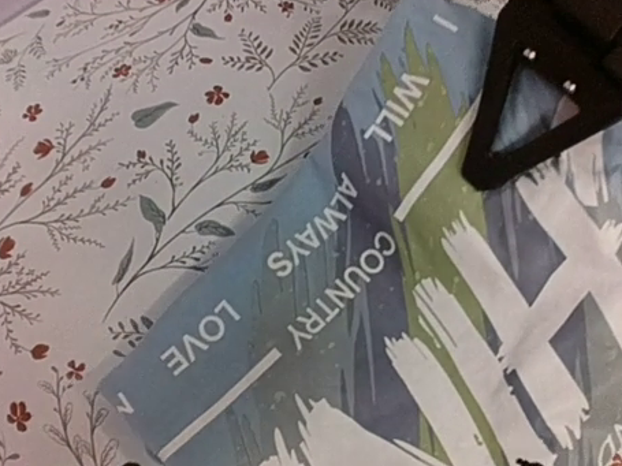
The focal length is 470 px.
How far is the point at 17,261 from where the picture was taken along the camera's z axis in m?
0.25

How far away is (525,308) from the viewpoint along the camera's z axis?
0.646ft

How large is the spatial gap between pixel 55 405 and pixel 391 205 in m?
0.21

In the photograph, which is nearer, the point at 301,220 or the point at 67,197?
the point at 301,220

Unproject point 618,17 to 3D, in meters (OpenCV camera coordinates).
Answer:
(0.110, -0.080, 0.132)

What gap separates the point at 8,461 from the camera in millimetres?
201

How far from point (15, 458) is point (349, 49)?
0.34 meters

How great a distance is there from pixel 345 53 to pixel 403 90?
0.13 metres

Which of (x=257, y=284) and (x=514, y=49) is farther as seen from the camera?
(x=257, y=284)

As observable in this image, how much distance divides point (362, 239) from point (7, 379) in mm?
217

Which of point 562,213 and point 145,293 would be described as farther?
point 145,293

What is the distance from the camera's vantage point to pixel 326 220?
244 mm

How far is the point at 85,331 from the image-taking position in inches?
9.25

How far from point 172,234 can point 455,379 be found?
0.17m

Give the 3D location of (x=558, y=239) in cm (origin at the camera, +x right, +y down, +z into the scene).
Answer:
(11.0, 0.2, 18.8)

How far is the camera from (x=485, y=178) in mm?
196

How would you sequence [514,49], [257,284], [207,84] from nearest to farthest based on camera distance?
1. [514,49]
2. [257,284]
3. [207,84]

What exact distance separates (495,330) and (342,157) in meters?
0.12

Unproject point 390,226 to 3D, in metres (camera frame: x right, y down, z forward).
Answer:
(0.039, -0.003, 0.228)

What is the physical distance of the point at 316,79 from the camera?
0.31 metres

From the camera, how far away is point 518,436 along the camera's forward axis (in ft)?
0.64

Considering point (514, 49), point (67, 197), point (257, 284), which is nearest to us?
point (514, 49)

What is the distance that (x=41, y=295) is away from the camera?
0.24 metres
